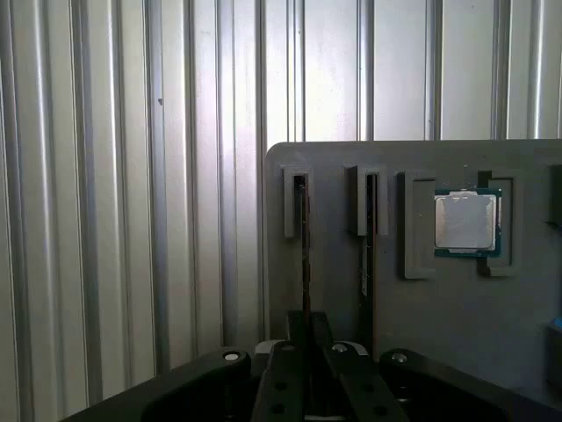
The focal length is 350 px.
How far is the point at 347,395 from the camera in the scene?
0.083 meters

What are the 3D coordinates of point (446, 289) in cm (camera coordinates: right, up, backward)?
(9.2, -4.2, -19.4)

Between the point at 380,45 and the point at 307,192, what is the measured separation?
3.85 inches

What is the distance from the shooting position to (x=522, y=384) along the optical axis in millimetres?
199

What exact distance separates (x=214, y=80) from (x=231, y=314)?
0.132 metres

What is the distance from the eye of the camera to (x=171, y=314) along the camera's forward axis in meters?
0.199

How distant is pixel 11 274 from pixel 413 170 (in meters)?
0.231

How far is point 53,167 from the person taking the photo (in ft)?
0.630

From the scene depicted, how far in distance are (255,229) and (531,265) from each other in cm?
15.7

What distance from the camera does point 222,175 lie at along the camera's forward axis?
0.639ft

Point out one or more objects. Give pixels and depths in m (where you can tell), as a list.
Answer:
- ram [306,246]
- grey holder [439,325]: 0.195 m
- silver processor [467,221]: 0.183 m

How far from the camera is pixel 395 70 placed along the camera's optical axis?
0.194 metres

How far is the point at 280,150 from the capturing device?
0.613 ft

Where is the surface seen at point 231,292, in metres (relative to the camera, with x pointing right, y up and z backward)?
(-0.029, -0.044, -0.199)

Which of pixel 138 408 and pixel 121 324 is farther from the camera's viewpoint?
pixel 121 324

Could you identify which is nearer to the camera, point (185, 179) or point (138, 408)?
point (138, 408)

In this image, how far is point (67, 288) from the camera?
0.196 metres
